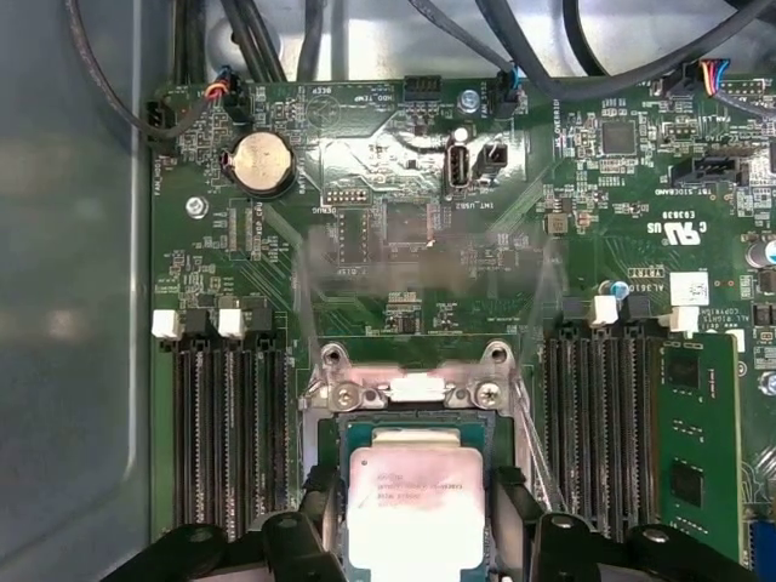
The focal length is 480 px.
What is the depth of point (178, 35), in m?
0.182
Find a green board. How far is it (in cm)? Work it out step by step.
Pixel: (427, 272)
Edge pixels: (153, 287), (767, 301)
Size in pixels = sqrt((767 - 153)**2 + (301 - 287)**2) = 614 px
Physical size ~ 21.0 cm
Depth = focal length * physical size / size in pixels = 480 * 21.0 / 614 = 16.4 cm
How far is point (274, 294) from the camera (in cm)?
16.4
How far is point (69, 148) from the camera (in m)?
0.128
